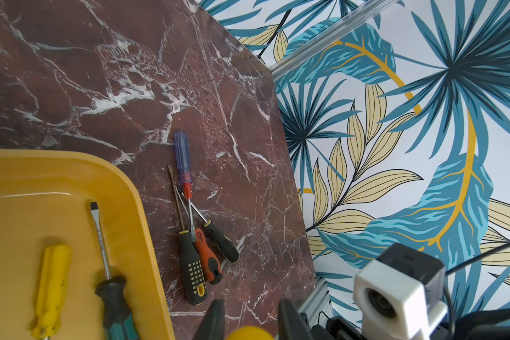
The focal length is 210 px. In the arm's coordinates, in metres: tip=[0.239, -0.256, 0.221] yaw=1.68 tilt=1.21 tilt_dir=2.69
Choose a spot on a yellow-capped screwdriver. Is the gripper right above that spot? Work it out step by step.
Yellow-capped screwdriver: at (57, 253)
Where the gripper would land: (75, 302)
Error right in the picture ≈ -0.030 m
Error up in the picture ≈ 0.036 m
Picture right, in the arm's axes = (cos(yaw), sin(yaw)) = (cos(1.68), sin(1.68)) = (-0.109, 0.994)
Picture up, in the arm's axes = (-sin(yaw), cos(yaw)) = (-0.994, -0.109)
Move = error right * picture right + error up * picture up = -0.030 * (-0.109, 0.994) + 0.036 * (-0.994, -0.109) = (-0.033, -0.034) m
New position = tip + move = (0.239, -0.256) + (-0.033, -0.034) = (0.206, -0.290) m
Length of the move = sqrt((-0.033)^2 + (-0.034)^2) = 0.047 m
Lined up (within 0.02 m)? 0.047 >= 0.02, so no
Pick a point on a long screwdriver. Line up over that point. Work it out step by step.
Long screwdriver: at (229, 251)
Where the gripper would land: (75, 302)
Error right in the picture ≈ 0.191 m
Error up in the picture ≈ 0.070 m
Picture right, in the arm's axes = (cos(yaw), sin(yaw)) = (cos(1.68), sin(1.68)) = (-0.109, 0.994)
Picture up, in the arm's axes = (-sin(yaw), cos(yaw)) = (-0.994, -0.109)
Move = error right * picture right + error up * picture up = 0.191 * (-0.109, 0.994) + 0.070 * (-0.994, -0.109) = (-0.090, 0.182) m
New position = tip + move = (0.239, -0.256) + (-0.090, 0.182) = (0.149, -0.074) m
Length of the move = sqrt((-0.090)^2 + 0.182^2) = 0.203 m
Already lined up (within 0.02 m)? 0.203 >= 0.02, so no
